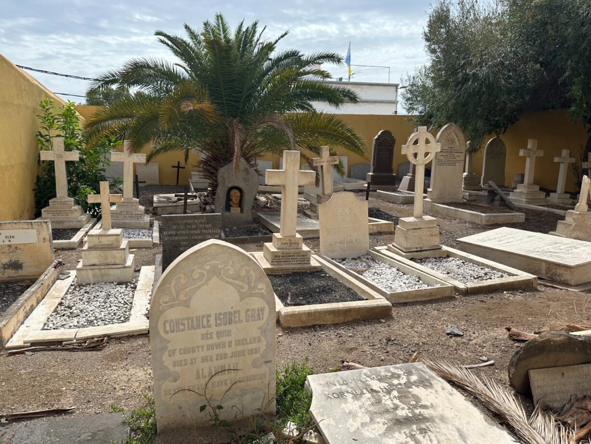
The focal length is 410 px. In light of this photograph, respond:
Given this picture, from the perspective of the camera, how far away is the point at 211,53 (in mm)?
8398

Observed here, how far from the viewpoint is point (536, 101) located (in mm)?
13050

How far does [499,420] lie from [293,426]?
1.33 metres

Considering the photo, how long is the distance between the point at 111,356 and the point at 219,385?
148 cm

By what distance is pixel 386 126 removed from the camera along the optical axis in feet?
61.1

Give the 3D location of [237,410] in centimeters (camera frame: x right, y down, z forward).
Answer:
(-37, 119, 261)

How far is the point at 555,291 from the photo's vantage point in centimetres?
528

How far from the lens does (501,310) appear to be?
464 centimetres

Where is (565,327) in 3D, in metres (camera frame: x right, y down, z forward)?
(2.49, 0.97, 3.80)

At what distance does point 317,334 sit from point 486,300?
2301mm

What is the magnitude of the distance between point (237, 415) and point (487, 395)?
5.52 ft

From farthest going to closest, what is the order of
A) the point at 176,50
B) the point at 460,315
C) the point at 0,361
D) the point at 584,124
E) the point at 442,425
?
the point at 584,124 > the point at 176,50 > the point at 460,315 > the point at 0,361 > the point at 442,425

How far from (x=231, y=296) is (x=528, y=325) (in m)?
3.33

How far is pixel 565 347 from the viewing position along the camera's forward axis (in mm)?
2769

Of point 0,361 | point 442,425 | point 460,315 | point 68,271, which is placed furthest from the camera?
point 68,271

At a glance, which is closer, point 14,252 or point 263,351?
point 263,351

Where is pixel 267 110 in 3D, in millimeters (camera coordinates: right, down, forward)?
(-633, -2502, 9300)

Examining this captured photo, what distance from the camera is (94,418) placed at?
2.60 meters

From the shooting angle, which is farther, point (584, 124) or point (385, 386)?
point (584, 124)

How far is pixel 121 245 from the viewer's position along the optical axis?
209 inches

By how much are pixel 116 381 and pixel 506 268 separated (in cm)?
508

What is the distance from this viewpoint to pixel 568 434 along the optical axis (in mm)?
2450

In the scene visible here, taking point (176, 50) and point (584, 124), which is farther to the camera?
point (584, 124)
